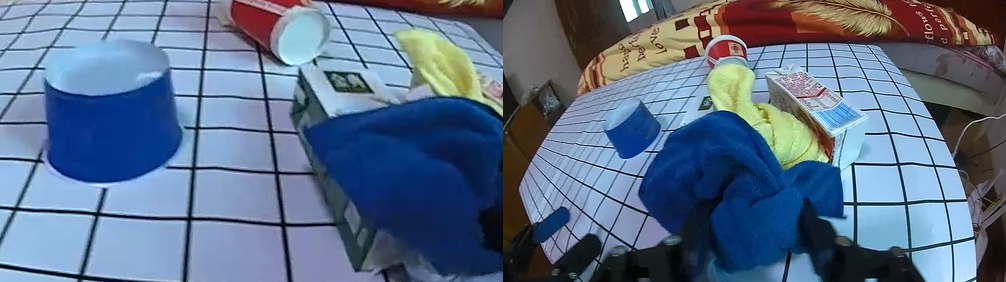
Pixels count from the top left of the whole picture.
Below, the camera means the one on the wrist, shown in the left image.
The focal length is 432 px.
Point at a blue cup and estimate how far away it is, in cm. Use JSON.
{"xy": [108, 117], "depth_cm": 20.1}
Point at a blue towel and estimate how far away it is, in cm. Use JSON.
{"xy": [428, 173], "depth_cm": 16.3}
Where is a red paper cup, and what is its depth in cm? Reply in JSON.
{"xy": [277, 11], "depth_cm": 30.4}
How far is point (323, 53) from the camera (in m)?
0.355
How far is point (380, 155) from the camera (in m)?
0.177
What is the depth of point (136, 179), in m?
0.227
